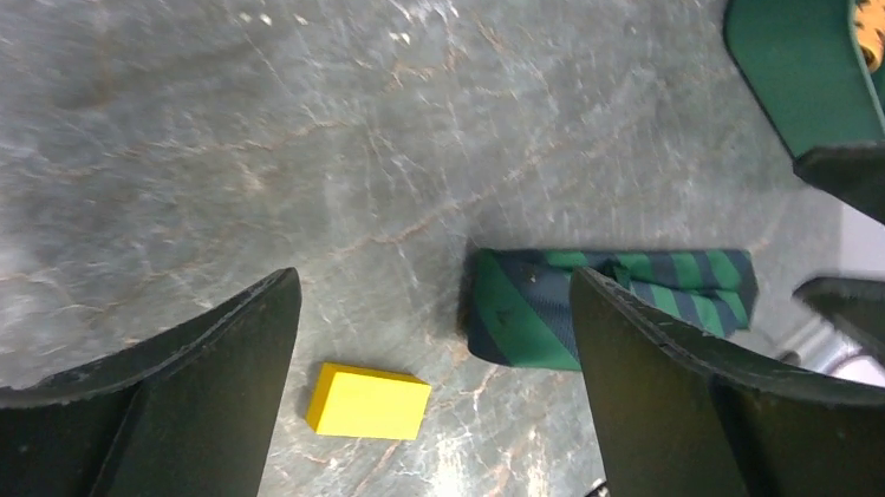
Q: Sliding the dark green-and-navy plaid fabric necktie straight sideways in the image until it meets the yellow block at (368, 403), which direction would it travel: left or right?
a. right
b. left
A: b
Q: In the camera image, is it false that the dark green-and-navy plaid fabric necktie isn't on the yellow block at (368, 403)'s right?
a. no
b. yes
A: b
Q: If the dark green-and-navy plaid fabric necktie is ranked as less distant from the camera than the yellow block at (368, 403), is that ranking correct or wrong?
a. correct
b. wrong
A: b
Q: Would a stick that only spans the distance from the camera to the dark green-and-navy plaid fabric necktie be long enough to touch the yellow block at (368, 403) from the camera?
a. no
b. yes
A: b
